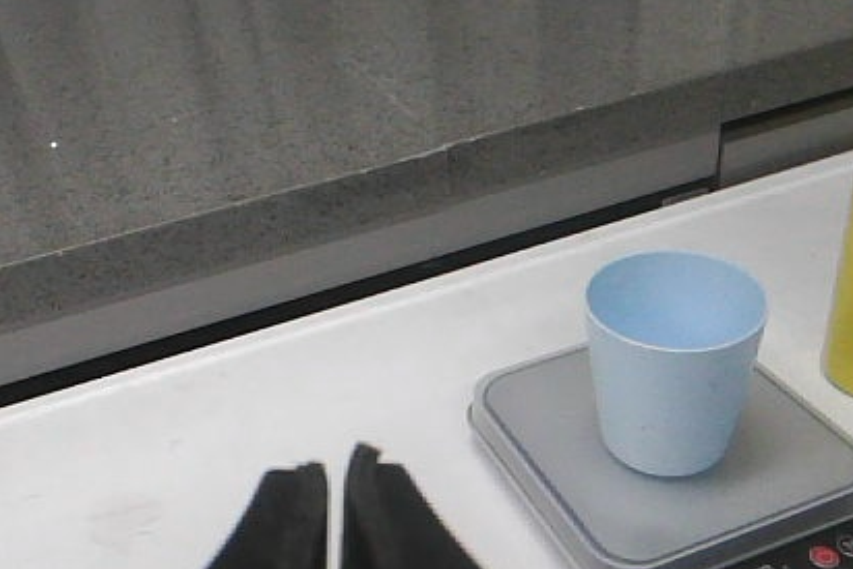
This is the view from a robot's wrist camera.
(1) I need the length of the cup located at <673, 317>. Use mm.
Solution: 102 mm.
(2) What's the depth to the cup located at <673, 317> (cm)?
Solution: 47.2 cm.
